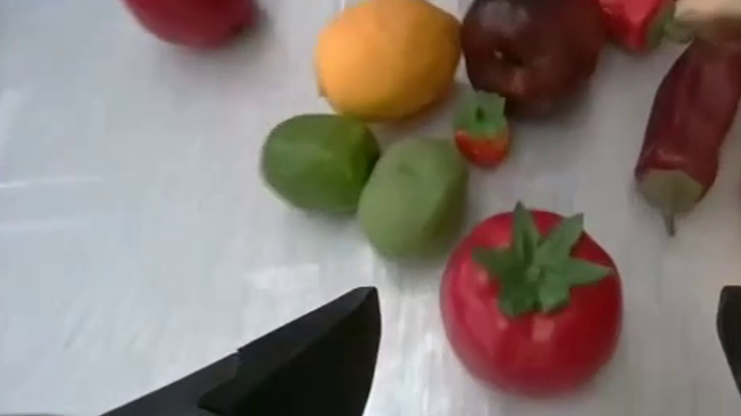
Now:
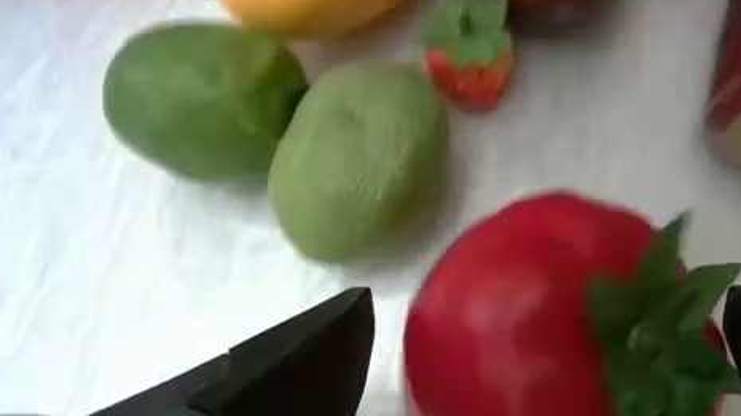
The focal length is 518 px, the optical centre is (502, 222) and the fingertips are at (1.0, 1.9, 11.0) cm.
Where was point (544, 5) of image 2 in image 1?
[528, 102]
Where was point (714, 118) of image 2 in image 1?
[638, 172]
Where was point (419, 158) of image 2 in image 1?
[451, 195]
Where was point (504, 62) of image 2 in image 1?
[503, 138]
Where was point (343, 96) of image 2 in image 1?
[402, 159]
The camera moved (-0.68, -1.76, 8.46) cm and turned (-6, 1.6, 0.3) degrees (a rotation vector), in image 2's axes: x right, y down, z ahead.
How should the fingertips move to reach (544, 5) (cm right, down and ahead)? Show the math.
In image 1: (528, 102)
Lens distortion: small
Without the rotation = (528, 102) rotated by (6, -1.6, -0.3) degrees = (513, 43)
Disparity in y = 43 - 5 = 38 px
Pixels from centre = 43 - 222 = -179 px
Depth = (focal length * move down - pixels from centre * move ahead) / disparity = (518 * (-1.76) - (-179) * 8.46) / 38 = (-911.68 - (-1514.34)) / 38 = 602.66 / 38 = 15.9 cm
Right of the camera = (x - centre x) * depth / focal length = (544 - 502) * 15.9 / 518 = 1.3 cm
Down from the camera = (y - centre y) * depth / focal length = (5 - 222) * 15.9 / 518 = -6.7 cm
From the fingertips = (right, down, depth) - fingertips = (1.3, -6.7, 15.9) - (1.0, 1.9, 11.0) = (0.3, -8.6, 4.9) cm
Would closing now pinch that exact spot? no
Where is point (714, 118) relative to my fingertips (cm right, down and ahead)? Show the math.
In image 1: (638, 172)
Lens distortion: small
Without the rotation = (638, 172) rotated by (6, -1.6, -0.3) degrees = (624, 116)
Disparity in x = 624 - 714 = -90 px
Pixels from centre = 624 - 502 = 122 px
Depth = (focal length * move right - pixels from centre * move ahead) / disparity = (518 * (-0.68) - 122 * 8.46) / (-90) = (-352.24 - 1032.12) / (-90) = -1384.36 / (-90) = 15.4 cm
Right of the camera = (x - centre x) * depth / focal length = (714 - 502) * 15.4 / 518 = 6.3 cm
Down from the camera = (y - centre y) * depth / focal length = (118 - 222) * 15.4 / 518 = -3.1 cm
From the fingertips = (right, down, depth) - fingertips = (6.3, -3.1, 15.4) - (1.0, 1.9, 11.0) = (5.3, -5.0, 4.4) cm
Would closing now pinch that exact spot? no
